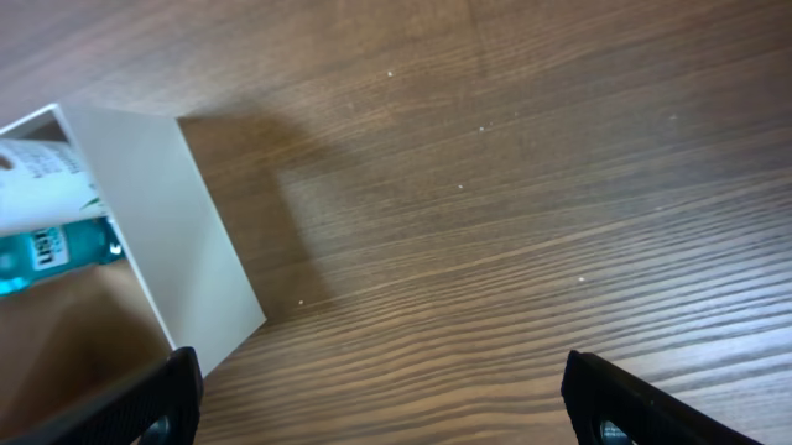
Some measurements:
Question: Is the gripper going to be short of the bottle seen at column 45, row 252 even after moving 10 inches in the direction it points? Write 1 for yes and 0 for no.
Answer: 0

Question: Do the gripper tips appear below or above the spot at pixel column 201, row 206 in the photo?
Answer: Below

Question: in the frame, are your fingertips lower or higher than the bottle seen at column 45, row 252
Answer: Lower

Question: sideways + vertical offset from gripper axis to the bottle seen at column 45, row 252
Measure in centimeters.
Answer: Left by 22.6 centimeters and down by 5.4 centimeters

